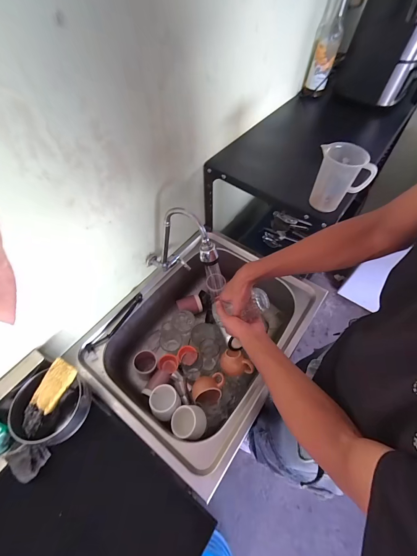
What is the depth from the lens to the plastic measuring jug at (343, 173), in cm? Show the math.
Opposite edges: (332, 142), (332, 212)
True size across the line of sight ≈ 16.9 cm
Size in pixels = 212 - 142 = 70 px
Focal length ≈ 250 px
Distance from the camera = focal length * true size / size in pixels = 250 * 16.9 / 70 = 60.4 cm
